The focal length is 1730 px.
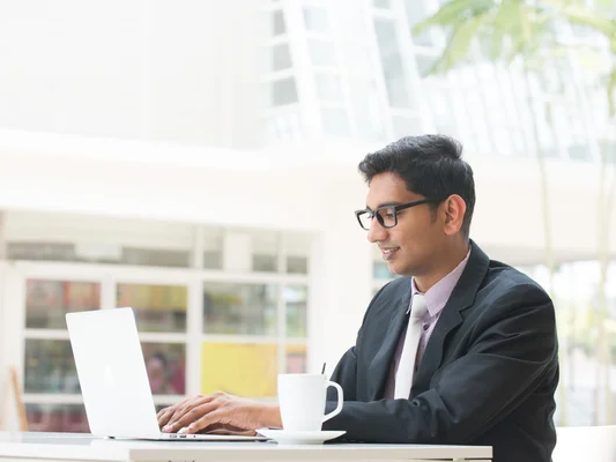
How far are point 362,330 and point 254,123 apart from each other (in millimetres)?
13488

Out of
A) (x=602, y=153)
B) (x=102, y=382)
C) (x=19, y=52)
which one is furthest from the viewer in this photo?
(x=602, y=153)

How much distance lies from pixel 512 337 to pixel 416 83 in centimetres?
1560

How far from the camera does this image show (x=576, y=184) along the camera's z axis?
803 inches

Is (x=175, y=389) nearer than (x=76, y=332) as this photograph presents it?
No

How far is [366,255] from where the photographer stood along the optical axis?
18.9 metres

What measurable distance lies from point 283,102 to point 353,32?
1.35 m

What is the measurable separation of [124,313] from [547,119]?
16531 millimetres

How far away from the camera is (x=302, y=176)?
1860 centimetres

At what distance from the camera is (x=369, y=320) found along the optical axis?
437cm

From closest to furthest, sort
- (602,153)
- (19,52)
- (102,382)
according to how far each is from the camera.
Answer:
(102,382) < (19,52) < (602,153)

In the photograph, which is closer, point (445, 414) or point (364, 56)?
point (445, 414)

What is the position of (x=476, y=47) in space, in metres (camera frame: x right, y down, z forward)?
(1.99, -2.16, 20.39)

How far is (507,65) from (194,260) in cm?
400

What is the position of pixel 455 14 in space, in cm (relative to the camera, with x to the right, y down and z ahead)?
(149, -219, 1751)

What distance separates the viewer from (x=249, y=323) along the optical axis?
19338 mm

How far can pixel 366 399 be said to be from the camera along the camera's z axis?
163 inches

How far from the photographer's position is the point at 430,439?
3.49 meters

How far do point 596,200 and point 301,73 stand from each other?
495cm

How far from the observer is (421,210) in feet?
13.0

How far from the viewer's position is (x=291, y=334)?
19.5 m

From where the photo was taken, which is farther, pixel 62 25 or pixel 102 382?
pixel 62 25

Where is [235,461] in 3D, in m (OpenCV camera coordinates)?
(-0.12, 0.38, 2.82)
